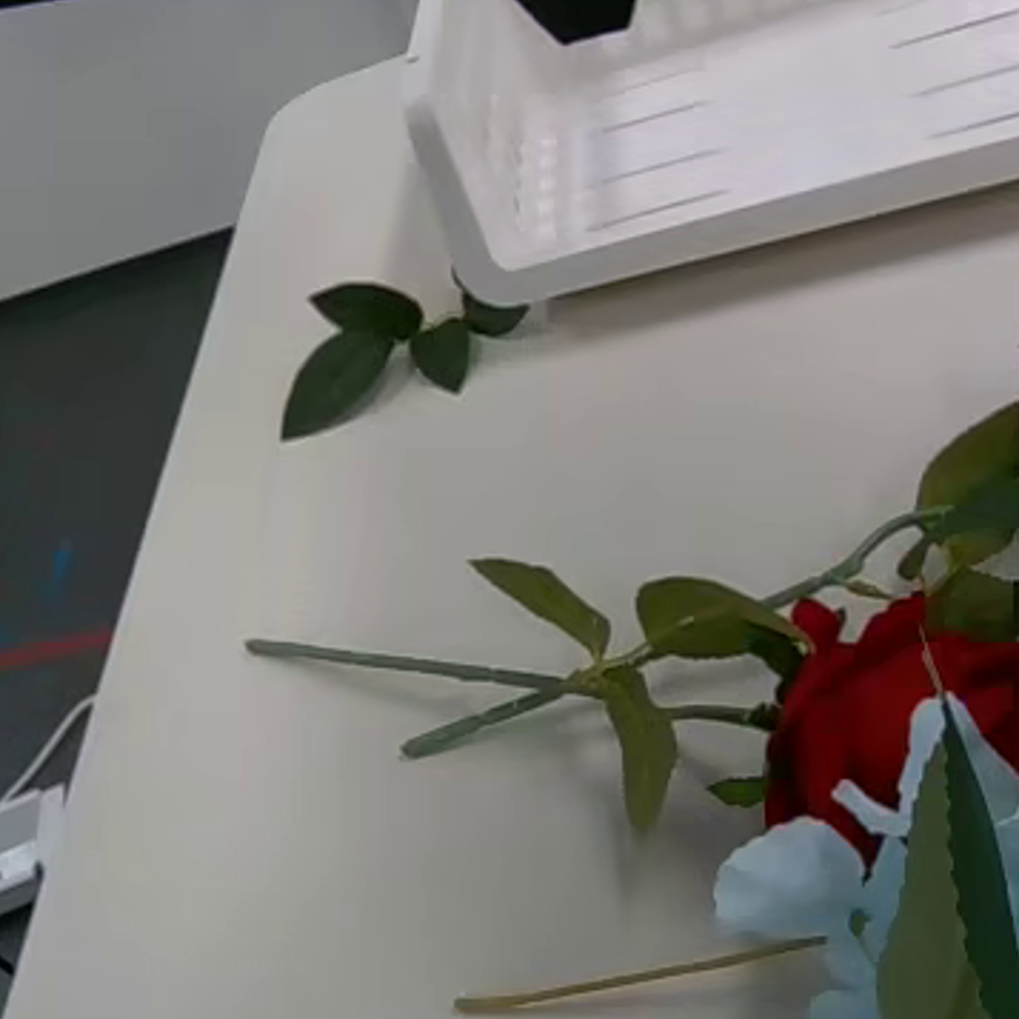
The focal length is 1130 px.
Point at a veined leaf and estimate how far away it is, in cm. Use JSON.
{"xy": [543, 595], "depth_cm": 38.1}
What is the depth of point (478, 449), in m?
0.519
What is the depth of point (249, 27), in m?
2.134
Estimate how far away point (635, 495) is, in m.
0.467
